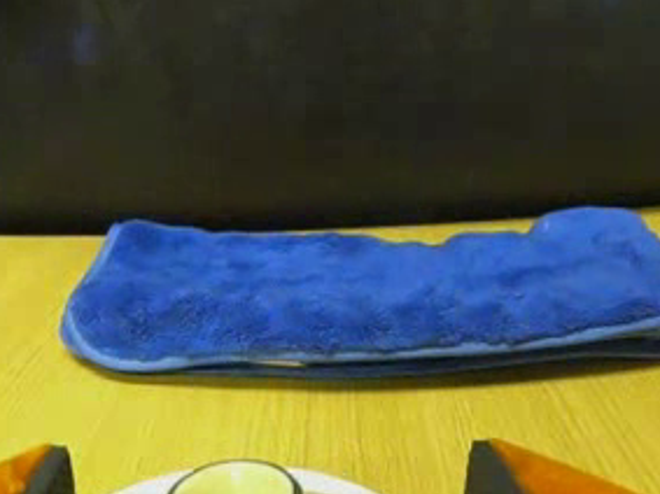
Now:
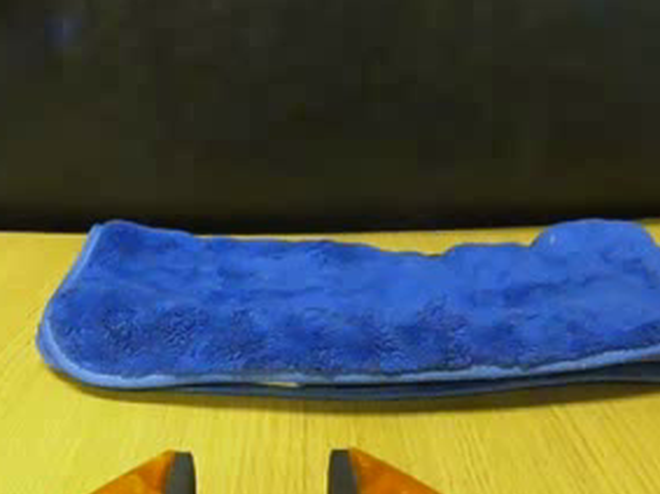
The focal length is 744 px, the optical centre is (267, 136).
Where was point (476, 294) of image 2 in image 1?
[471, 279]
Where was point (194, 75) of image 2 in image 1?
[205, 81]
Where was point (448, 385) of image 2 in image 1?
[442, 362]
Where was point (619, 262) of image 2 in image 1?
[609, 246]
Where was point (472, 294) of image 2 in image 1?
[467, 279]
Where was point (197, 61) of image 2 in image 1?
[206, 68]
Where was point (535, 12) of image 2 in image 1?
[527, 11]
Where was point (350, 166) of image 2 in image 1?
[357, 164]
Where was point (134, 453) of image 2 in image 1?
[150, 429]
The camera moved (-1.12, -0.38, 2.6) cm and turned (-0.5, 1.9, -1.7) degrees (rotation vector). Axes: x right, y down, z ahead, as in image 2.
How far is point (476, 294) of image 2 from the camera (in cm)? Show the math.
Same point in image 1: (471, 279)
Lens distortion: too large to triangulate
Depth ≈ 33.0 cm
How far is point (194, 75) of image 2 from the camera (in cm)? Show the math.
Same point in image 1: (205, 81)
Lens distortion: too large to triangulate
Depth ≈ 49.8 cm
